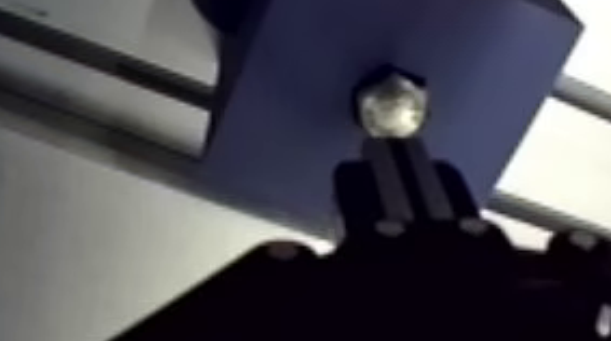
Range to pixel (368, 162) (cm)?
About 17 centimeters
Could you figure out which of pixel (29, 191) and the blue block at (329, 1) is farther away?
Pixel (29, 191)
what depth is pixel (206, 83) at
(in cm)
About 28 centimeters
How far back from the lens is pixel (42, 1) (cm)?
About 26 centimeters
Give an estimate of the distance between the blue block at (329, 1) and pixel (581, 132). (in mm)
About 140 millimeters
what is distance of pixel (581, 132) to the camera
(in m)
About 0.29 meters
